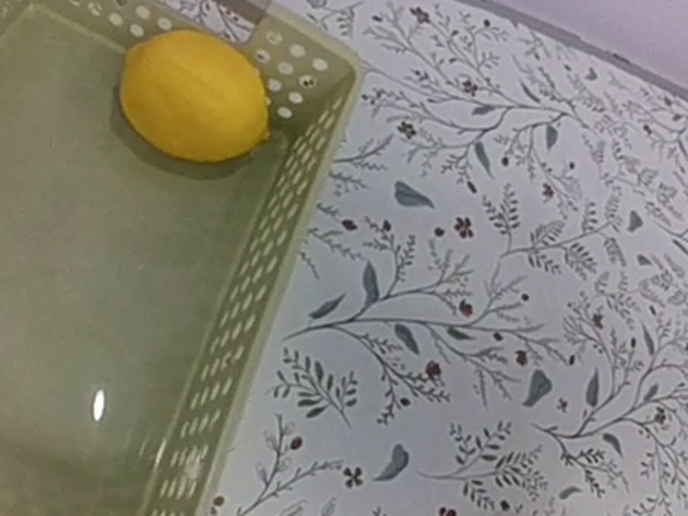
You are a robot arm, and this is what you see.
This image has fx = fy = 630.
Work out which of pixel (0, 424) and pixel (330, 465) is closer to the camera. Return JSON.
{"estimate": "pixel (0, 424)"}

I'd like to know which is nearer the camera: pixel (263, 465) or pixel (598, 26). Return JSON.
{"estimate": "pixel (263, 465)"}

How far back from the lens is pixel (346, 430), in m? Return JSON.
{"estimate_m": 0.346}

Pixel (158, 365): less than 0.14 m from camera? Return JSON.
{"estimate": false}

